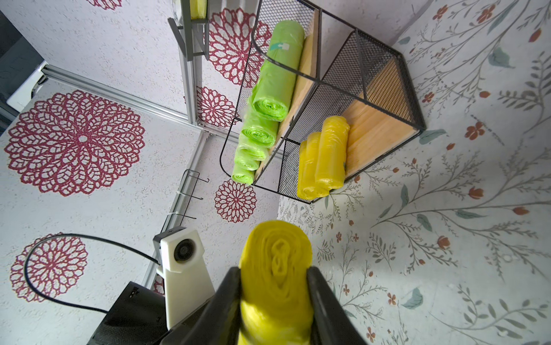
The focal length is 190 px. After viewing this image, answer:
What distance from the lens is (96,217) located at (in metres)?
0.639

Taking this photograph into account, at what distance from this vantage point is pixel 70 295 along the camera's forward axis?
56.7 cm

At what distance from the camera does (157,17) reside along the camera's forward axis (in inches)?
18.23

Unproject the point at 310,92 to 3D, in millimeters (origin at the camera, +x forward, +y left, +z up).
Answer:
(223, -43, 82)

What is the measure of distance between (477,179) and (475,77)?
11.0 cm

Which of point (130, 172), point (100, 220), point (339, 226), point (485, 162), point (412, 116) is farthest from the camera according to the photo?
point (130, 172)

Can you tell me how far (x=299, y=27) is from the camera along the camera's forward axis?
29.8 cm

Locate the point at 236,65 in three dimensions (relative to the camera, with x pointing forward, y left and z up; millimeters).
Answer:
(546, 104, 274)

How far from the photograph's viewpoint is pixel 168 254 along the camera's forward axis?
17.6 cm

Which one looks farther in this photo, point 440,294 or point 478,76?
point 478,76

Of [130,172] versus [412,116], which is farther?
[130,172]

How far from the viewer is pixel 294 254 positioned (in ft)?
0.296

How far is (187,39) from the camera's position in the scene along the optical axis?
1.157 ft

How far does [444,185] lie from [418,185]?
0.098 feet

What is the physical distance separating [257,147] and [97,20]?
22.35 inches

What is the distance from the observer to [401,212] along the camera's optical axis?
9.85 inches

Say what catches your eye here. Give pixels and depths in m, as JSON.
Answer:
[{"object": "shelf", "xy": [385, 89], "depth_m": 0.327}]

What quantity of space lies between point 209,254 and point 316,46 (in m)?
0.698
